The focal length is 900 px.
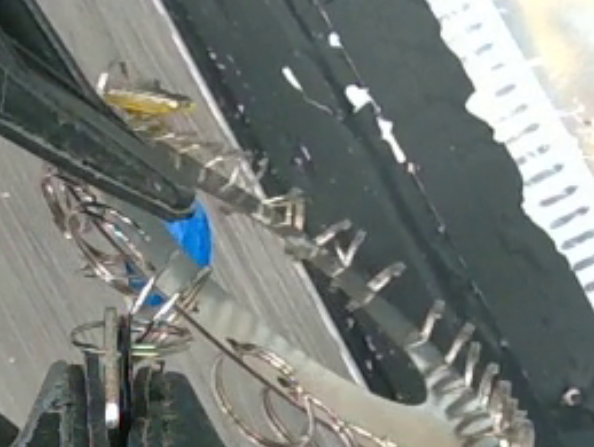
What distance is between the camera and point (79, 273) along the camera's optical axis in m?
0.485

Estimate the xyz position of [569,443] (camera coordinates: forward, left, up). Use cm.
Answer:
(44.7, -12.7, -10.5)

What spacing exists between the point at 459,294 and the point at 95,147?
32.8cm

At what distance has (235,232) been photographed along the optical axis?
47.2cm

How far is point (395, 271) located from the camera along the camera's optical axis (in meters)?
0.455

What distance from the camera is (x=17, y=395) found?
496 millimetres

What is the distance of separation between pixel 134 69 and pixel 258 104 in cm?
6.9

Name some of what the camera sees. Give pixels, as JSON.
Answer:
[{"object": "keys", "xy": [122, 338]}, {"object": "keyring", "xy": [372, 429]}]

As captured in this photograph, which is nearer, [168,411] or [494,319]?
[168,411]

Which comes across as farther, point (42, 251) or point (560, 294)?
point (42, 251)

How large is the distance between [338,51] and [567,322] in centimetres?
16.9

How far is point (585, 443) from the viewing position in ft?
1.463

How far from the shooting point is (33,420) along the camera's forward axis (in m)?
0.108

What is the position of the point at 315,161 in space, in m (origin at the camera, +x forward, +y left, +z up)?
(0.462, -0.008, 0.031)

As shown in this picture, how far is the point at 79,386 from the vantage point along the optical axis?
0.123 meters

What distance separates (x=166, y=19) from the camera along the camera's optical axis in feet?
1.546

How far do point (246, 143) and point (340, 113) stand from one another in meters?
0.050

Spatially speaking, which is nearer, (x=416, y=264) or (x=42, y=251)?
(x=416, y=264)
